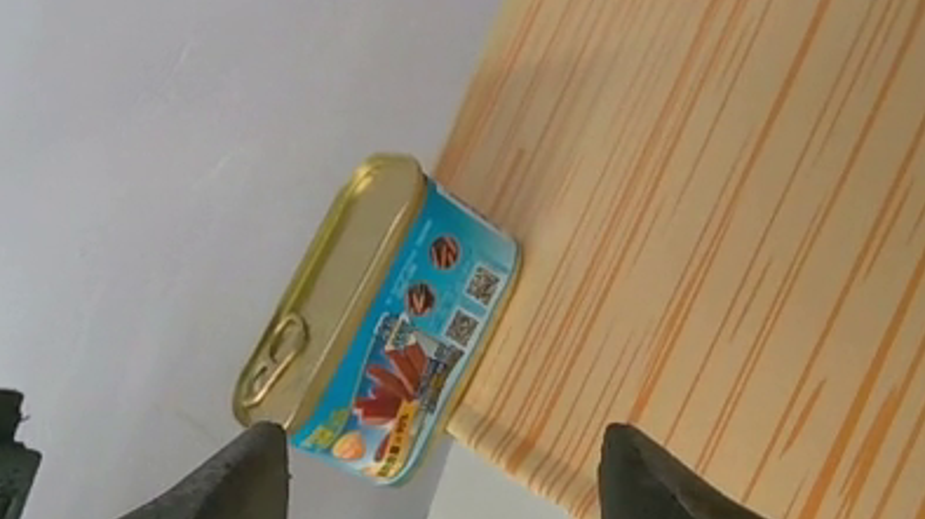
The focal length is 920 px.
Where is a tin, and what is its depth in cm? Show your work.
Position in the image: (360, 365)
Opposite edges: (312, 455), (451, 199)
Apparent size = √((451 − 312)² + (455 − 199)²) = 291 px
True size ≈ 9.0 cm
Depth = focal length × true size ÷ apparent size = 920 × 9.0 ÷ 291 = 28.5 cm
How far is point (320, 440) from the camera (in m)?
0.28
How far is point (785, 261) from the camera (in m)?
0.22
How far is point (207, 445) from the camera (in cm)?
81.7
